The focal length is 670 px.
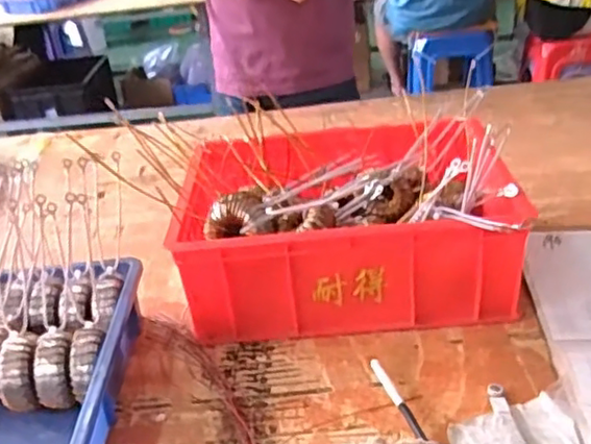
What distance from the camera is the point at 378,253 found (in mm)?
738

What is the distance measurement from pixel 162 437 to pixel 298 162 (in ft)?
1.373

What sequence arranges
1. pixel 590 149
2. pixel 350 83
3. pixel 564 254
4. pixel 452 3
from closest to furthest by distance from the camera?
pixel 564 254, pixel 590 149, pixel 350 83, pixel 452 3

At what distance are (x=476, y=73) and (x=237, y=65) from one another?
1472 millimetres

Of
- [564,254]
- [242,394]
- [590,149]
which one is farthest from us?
[590,149]

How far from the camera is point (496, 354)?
0.734 meters

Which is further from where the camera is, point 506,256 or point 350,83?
point 350,83

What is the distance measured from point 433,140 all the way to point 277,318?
335 millimetres

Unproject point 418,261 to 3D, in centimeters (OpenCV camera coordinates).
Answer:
(13.6, 4.3, 74.1)

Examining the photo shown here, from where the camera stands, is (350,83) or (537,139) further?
(350,83)

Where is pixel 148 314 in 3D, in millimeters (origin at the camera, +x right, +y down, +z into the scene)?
(-191, 120, 867)

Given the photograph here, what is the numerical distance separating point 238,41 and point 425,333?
0.966m

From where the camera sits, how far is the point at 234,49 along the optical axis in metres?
1.542

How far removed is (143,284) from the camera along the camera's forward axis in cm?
93.5

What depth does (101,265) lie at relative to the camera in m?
0.799

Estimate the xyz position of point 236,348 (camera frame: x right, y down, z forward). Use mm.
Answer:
(-70, 150, 790)

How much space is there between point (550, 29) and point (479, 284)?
2126mm

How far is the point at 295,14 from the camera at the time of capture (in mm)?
1444

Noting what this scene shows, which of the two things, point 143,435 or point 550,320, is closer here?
point 143,435

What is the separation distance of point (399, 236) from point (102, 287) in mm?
346

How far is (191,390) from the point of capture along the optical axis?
73.4 centimetres

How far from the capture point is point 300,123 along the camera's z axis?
1455 mm

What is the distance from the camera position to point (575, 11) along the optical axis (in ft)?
8.240
